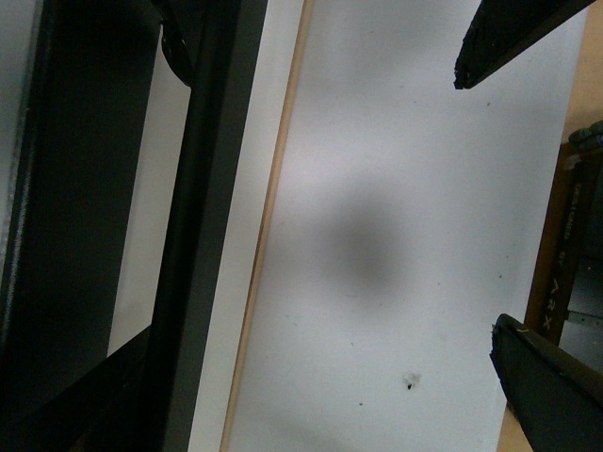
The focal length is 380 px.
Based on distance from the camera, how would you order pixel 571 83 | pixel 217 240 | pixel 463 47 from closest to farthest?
pixel 217 240 < pixel 463 47 < pixel 571 83

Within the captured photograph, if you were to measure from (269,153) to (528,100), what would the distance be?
14.6 centimetres

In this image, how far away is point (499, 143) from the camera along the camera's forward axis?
0.207 meters

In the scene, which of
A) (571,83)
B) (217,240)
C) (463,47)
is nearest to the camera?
(217,240)

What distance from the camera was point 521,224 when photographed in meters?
0.206

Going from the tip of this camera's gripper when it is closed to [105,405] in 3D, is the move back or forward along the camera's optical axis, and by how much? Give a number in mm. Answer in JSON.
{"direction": "back", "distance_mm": 35}

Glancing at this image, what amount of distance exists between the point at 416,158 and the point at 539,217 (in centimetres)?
7.3

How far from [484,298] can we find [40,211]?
21.0 cm

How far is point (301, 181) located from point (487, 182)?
10.8cm

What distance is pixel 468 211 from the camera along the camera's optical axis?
212mm

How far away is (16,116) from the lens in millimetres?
81

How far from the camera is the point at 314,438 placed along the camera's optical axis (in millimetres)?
236

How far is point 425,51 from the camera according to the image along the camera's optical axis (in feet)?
0.709

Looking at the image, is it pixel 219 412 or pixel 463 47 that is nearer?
pixel 463 47

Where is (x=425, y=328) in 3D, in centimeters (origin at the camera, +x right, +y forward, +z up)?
(7.2, 21.9, -5.6)

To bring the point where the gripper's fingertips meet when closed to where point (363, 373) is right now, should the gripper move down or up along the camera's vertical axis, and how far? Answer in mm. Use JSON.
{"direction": "down", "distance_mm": 65}

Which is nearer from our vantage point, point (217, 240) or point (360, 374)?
point (217, 240)

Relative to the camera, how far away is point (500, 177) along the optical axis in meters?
0.208

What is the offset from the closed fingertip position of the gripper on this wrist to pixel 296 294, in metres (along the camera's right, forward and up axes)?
(-0.012, 0.136, -0.018)

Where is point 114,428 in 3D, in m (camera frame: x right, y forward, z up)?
(-0.035, 0.070, -0.037)

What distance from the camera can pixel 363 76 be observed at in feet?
0.739

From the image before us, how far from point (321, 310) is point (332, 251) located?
3.7 cm

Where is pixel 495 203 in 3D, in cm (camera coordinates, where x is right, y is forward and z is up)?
(10.8, 20.9, 1.5)

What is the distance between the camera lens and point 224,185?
0.073m

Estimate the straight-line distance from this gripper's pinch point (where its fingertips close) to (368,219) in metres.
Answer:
0.131

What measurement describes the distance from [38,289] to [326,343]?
0.173m

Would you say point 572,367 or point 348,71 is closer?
point 572,367
